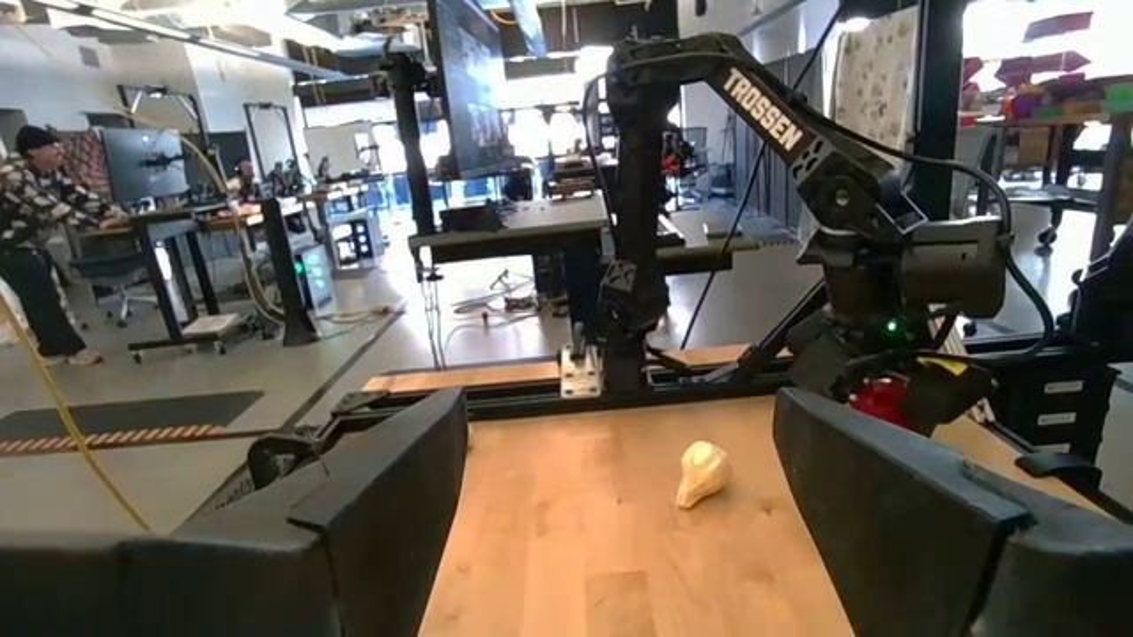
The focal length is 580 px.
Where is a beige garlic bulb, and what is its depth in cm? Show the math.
Position in the image: (705, 466)
Opposite edges: (701, 500), (710, 442)
Apparent size = √((710 - 701)² + (500 - 442)²) = 59 px
True size ≈ 5.2 cm
Distance from the camera = focal length × true size / apparent size = 580 × 5.2 / 59 = 51.1 cm
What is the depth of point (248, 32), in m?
4.717
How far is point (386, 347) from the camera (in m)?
3.654
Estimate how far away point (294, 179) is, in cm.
431.2
